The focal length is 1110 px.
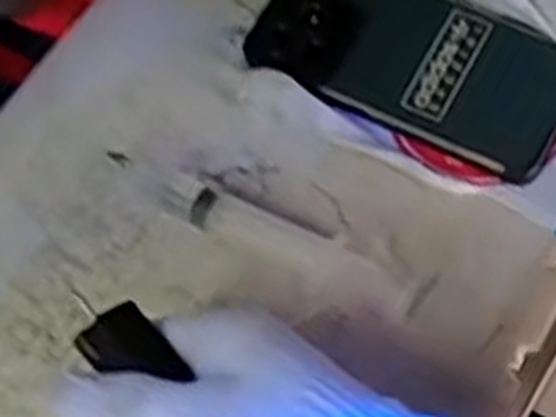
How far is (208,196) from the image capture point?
1.766 feet

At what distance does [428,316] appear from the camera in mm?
507

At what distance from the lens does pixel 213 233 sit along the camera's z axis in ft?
1.765

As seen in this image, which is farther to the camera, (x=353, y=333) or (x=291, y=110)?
(x=291, y=110)

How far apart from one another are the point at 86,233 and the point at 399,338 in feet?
0.527

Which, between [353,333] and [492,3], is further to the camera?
[492,3]

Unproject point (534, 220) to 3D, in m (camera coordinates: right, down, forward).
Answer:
(0.124, 0.006, 0.531)

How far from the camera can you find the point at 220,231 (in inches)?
21.12

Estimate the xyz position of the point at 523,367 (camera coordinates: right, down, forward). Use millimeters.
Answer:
(113, 74, 504)

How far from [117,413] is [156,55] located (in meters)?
0.243

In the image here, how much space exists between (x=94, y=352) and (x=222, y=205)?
11.4cm

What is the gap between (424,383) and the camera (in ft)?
1.647

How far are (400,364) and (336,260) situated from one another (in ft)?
0.186

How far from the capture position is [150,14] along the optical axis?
0.620 metres

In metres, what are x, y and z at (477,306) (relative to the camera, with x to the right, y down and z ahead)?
(0.092, 0.046, 0.510)

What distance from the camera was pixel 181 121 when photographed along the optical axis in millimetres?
580

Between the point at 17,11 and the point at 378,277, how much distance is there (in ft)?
0.982

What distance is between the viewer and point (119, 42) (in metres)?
0.617

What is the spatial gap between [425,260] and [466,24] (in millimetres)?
126

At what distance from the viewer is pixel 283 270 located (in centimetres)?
52.1
